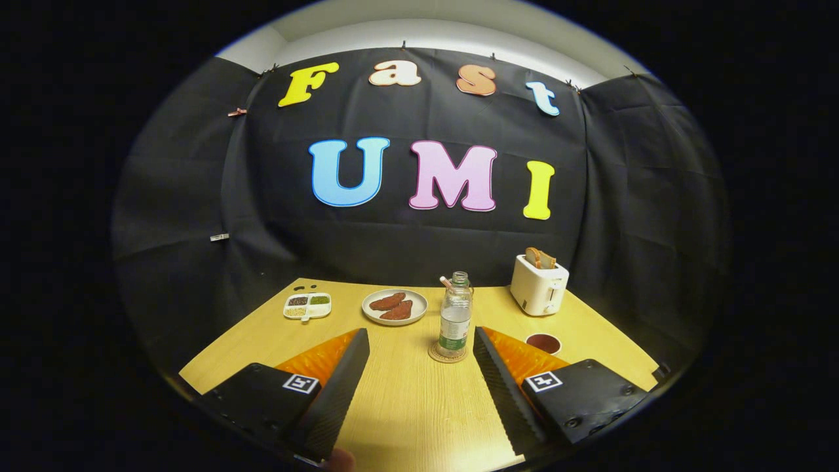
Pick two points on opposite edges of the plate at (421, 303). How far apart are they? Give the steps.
True size ≈ 20.8 cm
Edge pixels: (362, 307), (427, 307)
Size in the image = 427 - 362 = 65 px
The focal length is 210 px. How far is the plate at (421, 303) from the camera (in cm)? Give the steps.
Depth = focal length · true size / size in the image = 210 · 20.8 / 65 = 67.2 cm
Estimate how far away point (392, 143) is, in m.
0.769
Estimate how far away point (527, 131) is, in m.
0.845
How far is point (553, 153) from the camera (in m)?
0.881
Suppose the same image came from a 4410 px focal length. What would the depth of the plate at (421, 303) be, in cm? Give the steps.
Depth = focal length · true size / size in the image = 4410 · 20.8 / 65 = 1411.2 cm
